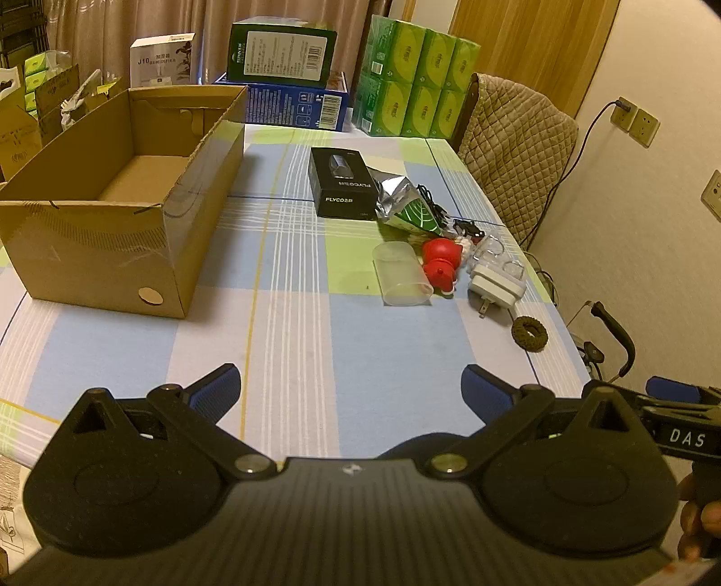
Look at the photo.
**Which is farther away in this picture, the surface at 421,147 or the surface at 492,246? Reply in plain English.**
Between the surface at 421,147 and the surface at 492,246, the more distant from the lens is the surface at 421,147.

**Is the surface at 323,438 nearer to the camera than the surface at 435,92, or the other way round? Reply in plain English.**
Of the surface at 435,92 and the surface at 323,438, the lower depth value goes to the surface at 323,438.

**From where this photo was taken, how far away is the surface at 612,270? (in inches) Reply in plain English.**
The camera is separated from the surface at 612,270 by 28.5 inches.

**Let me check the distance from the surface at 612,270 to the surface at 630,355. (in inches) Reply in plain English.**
The surface at 612,270 and the surface at 630,355 sit about 15.7 inches from each other.

